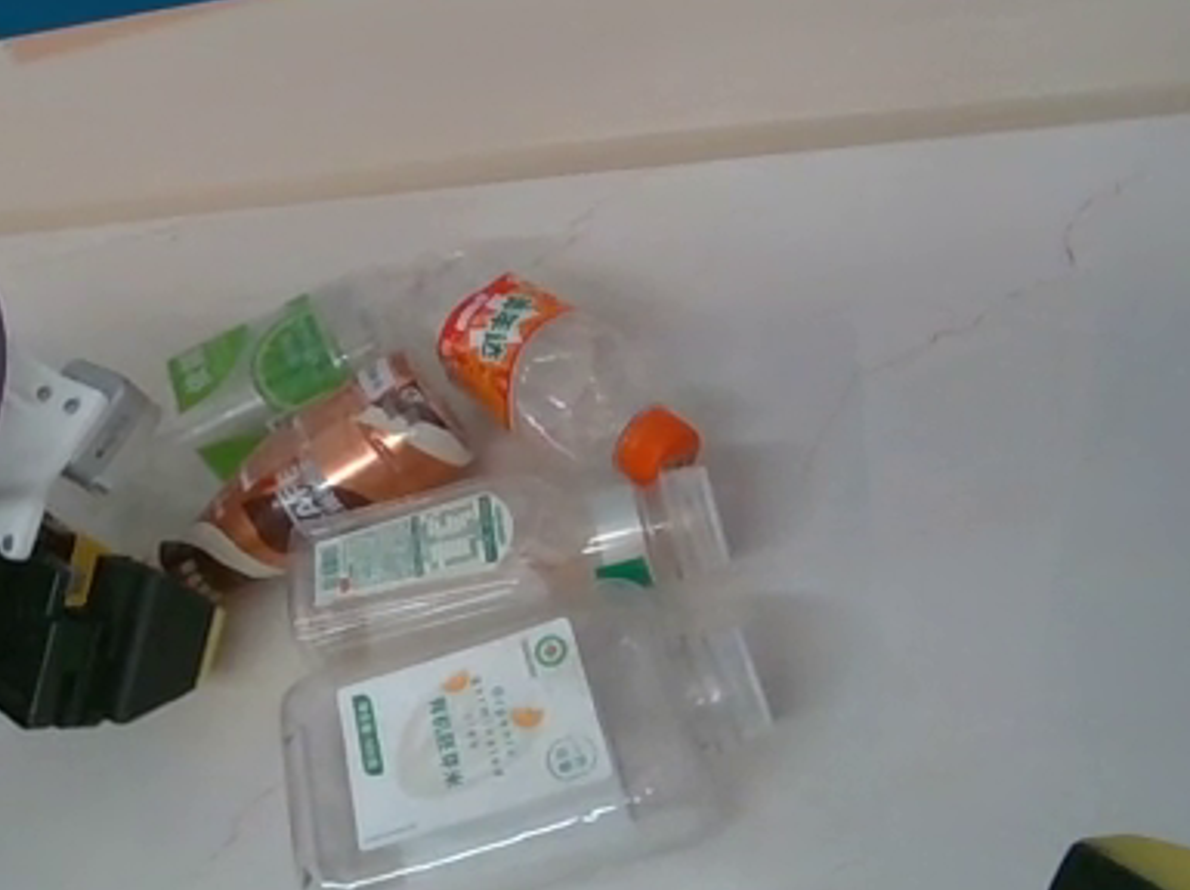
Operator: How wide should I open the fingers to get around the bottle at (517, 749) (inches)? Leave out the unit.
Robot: 3.6
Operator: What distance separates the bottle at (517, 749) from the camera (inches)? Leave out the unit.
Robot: 15.6
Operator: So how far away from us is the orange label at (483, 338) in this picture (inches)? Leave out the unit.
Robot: 19.7
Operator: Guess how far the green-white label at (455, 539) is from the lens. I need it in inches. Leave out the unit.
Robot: 17.5
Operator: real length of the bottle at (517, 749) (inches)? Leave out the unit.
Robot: 6.4
